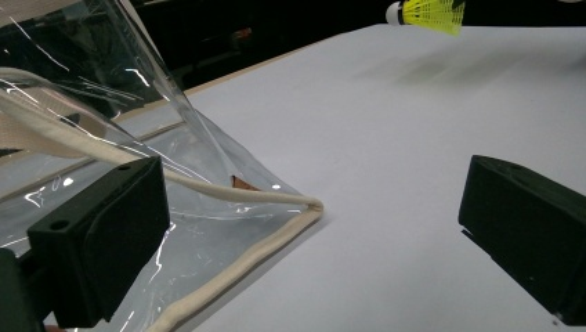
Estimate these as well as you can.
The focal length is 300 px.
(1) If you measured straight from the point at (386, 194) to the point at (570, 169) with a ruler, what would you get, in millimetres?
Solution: 126
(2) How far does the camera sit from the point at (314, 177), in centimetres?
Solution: 23.9
